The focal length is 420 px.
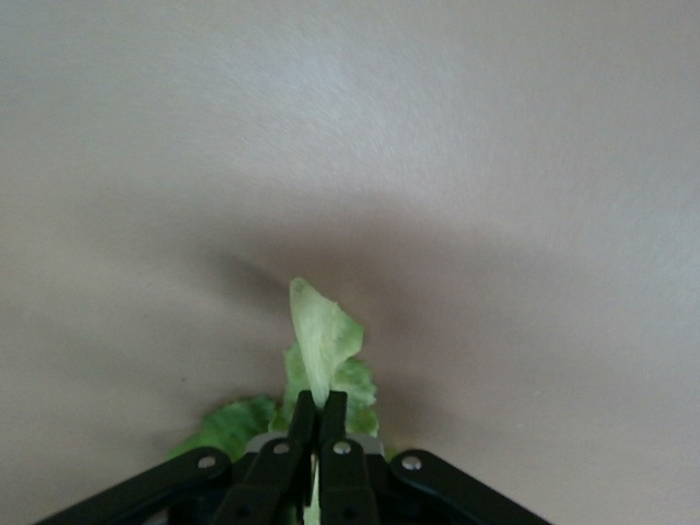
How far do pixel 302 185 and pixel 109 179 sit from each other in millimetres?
75

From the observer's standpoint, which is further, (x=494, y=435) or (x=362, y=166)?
(x=494, y=435)

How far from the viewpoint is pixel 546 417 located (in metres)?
0.185

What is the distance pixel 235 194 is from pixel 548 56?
5.08 inches

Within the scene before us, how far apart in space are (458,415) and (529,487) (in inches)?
2.00

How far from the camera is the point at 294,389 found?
0.169m

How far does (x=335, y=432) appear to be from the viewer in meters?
0.129

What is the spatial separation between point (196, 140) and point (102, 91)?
3.8 cm

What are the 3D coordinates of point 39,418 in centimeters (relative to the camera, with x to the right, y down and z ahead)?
(-13.6, 6.7, 18.2)

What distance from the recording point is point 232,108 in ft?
0.520

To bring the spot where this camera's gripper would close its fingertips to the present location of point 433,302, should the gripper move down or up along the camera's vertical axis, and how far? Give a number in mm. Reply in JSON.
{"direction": "up", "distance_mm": 44}

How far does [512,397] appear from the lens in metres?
0.183

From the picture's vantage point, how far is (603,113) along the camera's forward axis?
161 millimetres

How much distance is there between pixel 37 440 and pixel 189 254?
110 mm

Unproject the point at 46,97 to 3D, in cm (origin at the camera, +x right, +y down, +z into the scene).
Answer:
(-11.4, -6.2, 15.7)

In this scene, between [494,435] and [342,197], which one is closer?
[342,197]

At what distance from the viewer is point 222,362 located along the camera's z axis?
17.8cm

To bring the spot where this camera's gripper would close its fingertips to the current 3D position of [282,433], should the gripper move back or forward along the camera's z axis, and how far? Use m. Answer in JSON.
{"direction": "back", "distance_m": 0.033}

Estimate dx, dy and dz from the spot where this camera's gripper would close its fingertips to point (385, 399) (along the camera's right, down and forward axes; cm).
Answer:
(2.5, -0.1, 1.8)

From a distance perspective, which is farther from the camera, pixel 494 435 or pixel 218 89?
pixel 494 435

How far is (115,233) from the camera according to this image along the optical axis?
167mm

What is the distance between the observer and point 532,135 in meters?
0.162

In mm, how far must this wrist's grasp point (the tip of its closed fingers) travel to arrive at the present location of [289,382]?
20

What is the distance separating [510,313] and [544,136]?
0.072m

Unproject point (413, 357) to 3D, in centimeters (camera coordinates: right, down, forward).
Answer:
(2.6, 3.9, 17.9)
